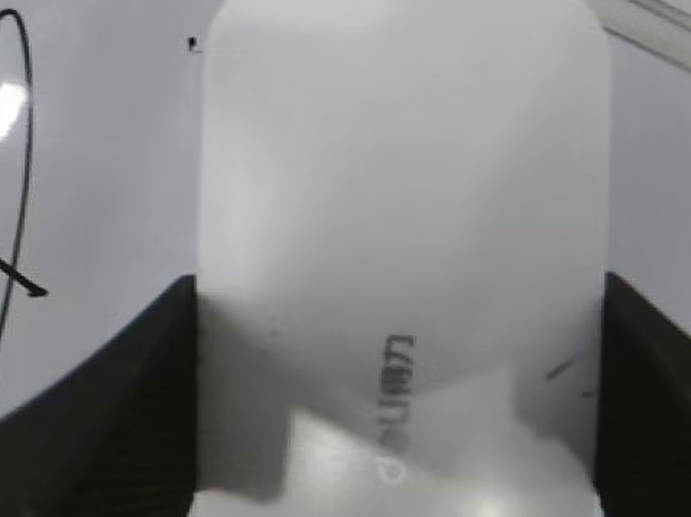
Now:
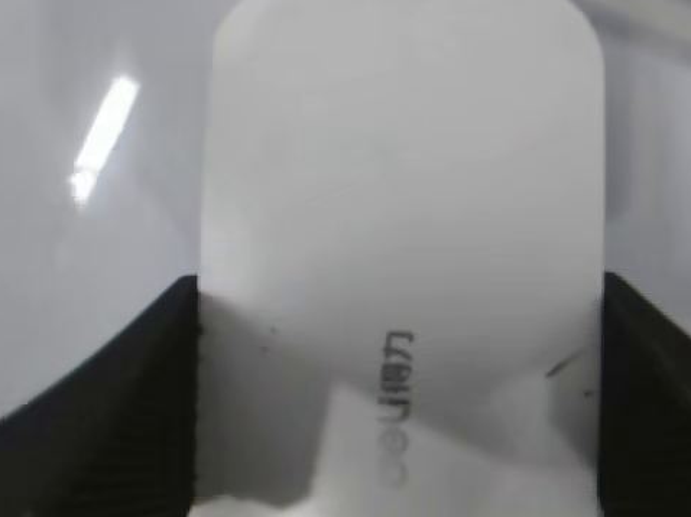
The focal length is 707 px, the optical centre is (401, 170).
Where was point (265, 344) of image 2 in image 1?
moved
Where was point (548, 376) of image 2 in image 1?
moved
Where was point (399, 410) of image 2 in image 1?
moved
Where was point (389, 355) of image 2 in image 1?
moved
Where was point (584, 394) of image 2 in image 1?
moved
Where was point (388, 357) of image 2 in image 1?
moved
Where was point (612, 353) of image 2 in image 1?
on the gripper
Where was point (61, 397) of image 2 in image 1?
on the gripper
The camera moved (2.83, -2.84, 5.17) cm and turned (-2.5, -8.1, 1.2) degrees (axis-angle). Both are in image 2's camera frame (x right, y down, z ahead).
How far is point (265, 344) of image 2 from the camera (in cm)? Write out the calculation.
In image 1: it moved, so can't triangulate
Depth by eye ≈ 10.7 cm
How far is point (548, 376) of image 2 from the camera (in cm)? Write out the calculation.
In image 1: it moved, so can't triangulate
Depth by eye ≈ 10.7 cm
